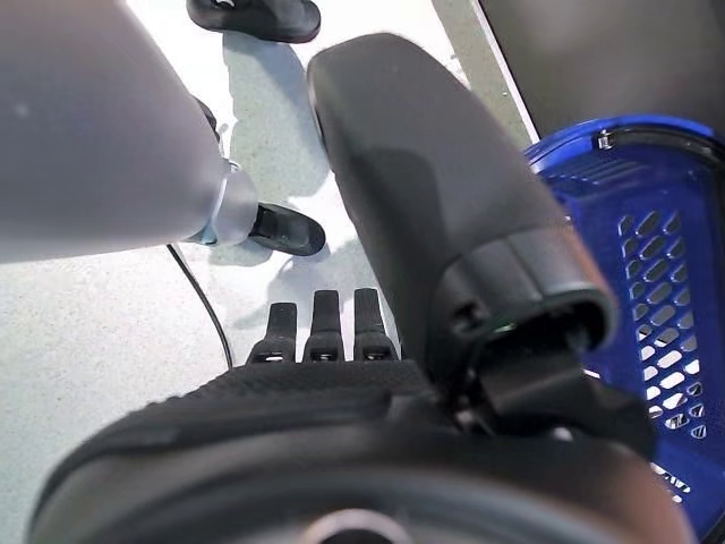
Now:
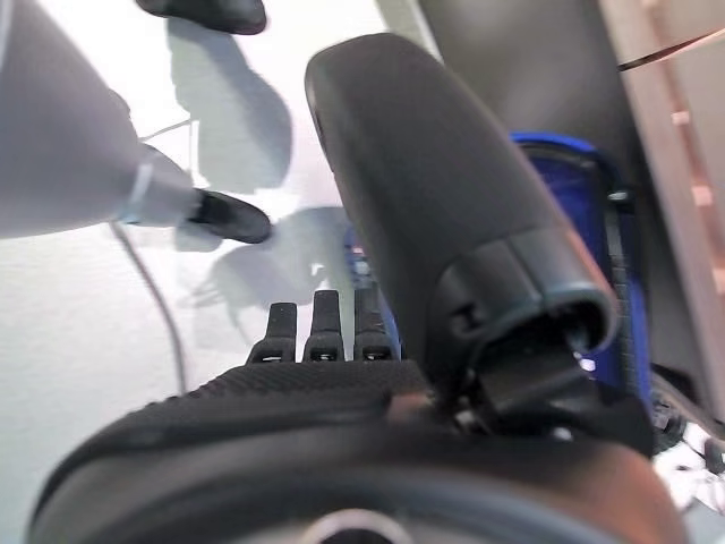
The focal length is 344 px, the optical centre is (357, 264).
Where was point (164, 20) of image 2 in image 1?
[221, 35]
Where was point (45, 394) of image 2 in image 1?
[103, 411]
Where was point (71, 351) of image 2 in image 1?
[129, 368]
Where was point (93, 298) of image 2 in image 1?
[150, 314]
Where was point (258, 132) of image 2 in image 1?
[311, 141]
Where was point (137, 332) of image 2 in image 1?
[192, 348]
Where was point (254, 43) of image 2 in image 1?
[307, 51]
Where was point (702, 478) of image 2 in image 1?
out of view
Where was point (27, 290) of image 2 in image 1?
[88, 306]
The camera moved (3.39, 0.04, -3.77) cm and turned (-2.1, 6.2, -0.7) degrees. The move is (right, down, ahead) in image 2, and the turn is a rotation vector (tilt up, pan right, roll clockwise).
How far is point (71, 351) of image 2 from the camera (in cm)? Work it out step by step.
Same point in image 1: (129, 368)
Lens distortion: small
Without the rotation = (129, 368) rotated by (2.1, -6.2, 0.7) degrees = (73, 359)
Parallax in y = 359 - 351 = 8 px, too small to triangulate
Estimated depth ~ 54.5 cm
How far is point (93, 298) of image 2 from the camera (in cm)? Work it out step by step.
Same point in image 1: (150, 314)
Lens distortion: small
Without the rotation = (150, 314) rotated by (2.1, -6.2, 0.7) degrees = (96, 302)
Parallax in y = 302 - 298 = 4 px, too small to triangulate
Estimated depth ~ 54.9 cm
